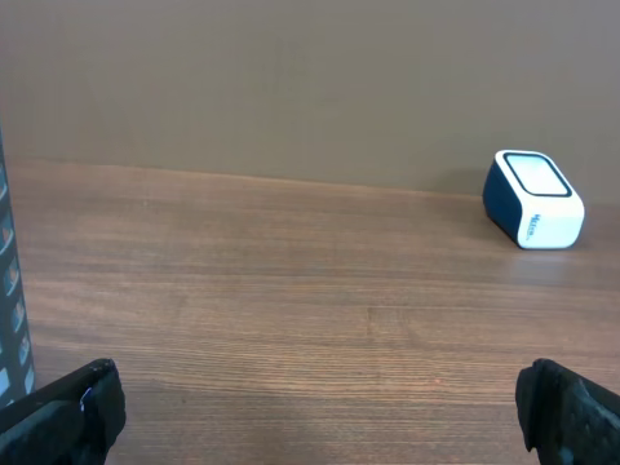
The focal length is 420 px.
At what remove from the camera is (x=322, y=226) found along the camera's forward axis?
519mm

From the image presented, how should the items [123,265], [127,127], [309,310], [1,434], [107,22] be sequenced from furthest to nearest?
[127,127] > [107,22] > [123,265] > [309,310] > [1,434]

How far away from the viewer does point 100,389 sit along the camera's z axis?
0.09m

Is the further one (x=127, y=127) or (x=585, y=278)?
(x=127, y=127)

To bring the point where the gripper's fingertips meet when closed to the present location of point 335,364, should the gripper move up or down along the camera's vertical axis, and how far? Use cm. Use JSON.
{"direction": "down", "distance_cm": 7.1}

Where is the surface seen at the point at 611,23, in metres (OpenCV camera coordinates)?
(0.391, -0.271, 0.523)

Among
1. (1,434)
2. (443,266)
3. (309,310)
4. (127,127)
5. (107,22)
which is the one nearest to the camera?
(1,434)

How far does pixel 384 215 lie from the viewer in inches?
22.09

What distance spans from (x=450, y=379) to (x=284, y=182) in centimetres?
38.0

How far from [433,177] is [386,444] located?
17.63 inches

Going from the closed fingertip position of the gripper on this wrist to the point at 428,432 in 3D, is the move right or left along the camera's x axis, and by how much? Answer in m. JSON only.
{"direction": "right", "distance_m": 0.079}

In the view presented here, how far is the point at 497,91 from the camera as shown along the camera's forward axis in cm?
56.9

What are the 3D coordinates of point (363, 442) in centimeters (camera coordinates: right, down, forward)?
(3.6, 13.9, 27.4)

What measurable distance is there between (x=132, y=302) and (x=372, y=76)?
40.9 centimetres

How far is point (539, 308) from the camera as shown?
0.41 m

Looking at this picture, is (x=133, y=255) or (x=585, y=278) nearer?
(x=133, y=255)

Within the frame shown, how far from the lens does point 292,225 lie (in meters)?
0.52

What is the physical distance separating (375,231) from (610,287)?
273 millimetres

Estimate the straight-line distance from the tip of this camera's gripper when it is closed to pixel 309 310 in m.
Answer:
0.29

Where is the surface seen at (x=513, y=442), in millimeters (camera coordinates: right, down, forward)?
(140, 145, 281)

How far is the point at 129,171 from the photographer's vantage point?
0.61m

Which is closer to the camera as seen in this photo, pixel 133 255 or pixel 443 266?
pixel 133 255

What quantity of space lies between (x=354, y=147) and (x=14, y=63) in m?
0.46

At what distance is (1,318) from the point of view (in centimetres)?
19.5

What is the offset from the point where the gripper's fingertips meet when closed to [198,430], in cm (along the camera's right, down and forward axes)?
(-7.5, 9.5, 17.8)

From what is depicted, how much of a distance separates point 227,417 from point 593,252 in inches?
19.48

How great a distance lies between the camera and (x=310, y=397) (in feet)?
0.99
